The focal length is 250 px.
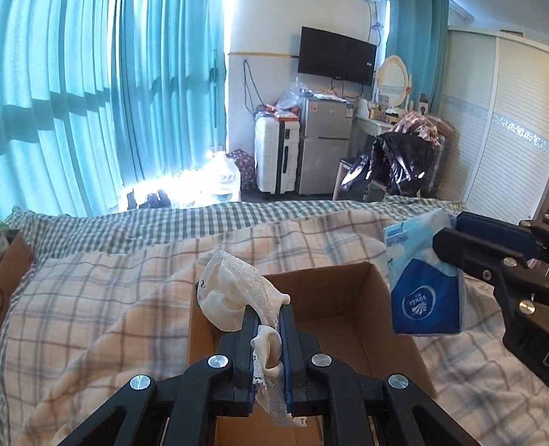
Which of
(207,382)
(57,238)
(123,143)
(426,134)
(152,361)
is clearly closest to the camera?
(207,382)

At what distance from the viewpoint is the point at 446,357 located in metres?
0.257

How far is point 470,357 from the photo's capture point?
0.227 m

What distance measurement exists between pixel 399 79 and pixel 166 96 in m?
2.109

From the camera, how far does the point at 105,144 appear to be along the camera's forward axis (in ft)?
4.753

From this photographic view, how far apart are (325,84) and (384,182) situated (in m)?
1.142

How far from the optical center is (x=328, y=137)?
1861 mm

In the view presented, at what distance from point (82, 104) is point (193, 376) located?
166.3 centimetres

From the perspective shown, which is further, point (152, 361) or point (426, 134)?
point (426, 134)

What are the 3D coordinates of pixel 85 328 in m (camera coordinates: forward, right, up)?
(0.246, -0.254, -0.134)

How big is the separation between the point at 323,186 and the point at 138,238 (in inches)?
70.70

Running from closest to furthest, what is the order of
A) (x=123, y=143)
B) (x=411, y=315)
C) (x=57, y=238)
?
(x=411, y=315), (x=57, y=238), (x=123, y=143)

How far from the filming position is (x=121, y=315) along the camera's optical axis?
0.876 feet

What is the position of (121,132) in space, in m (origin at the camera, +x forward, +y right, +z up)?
(1.726, -1.254, 0.793)

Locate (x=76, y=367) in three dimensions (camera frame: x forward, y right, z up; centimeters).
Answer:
(18.5, -22.8, -15.9)

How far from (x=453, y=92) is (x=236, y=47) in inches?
87.88

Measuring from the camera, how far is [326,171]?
2013mm

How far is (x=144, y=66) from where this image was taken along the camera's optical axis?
5.179 ft

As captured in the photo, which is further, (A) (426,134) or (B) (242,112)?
(B) (242,112)

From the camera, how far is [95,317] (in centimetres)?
26.7

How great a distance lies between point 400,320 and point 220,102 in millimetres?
2198

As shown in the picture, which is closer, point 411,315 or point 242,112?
point 411,315

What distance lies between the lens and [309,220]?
50.0cm
